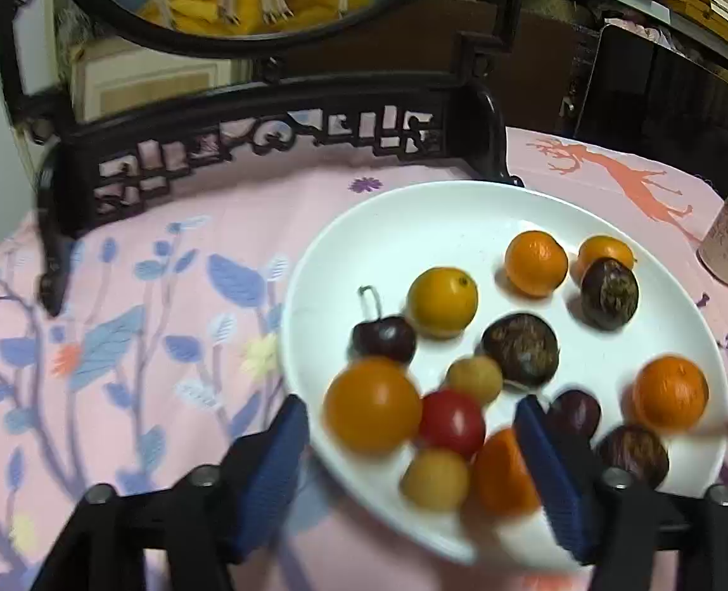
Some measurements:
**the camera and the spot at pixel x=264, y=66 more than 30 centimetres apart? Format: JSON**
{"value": false}

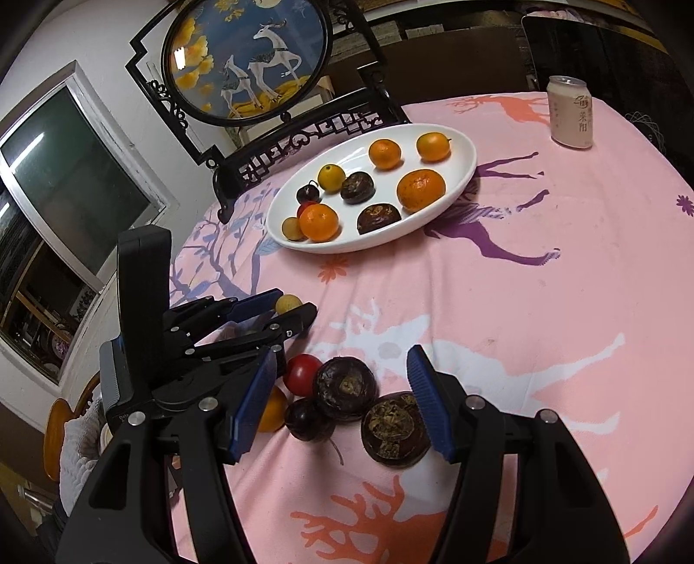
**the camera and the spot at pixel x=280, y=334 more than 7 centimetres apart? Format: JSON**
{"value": true}

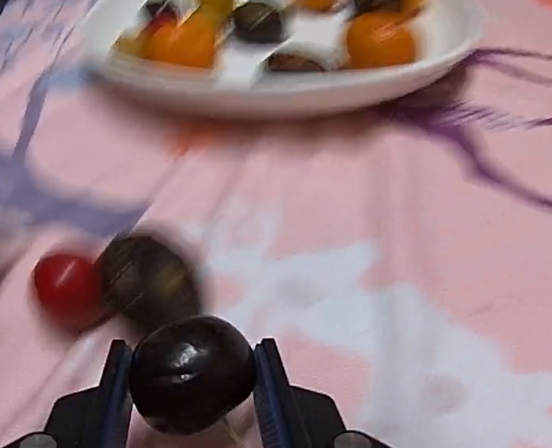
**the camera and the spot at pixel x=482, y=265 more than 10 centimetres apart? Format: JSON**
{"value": true}

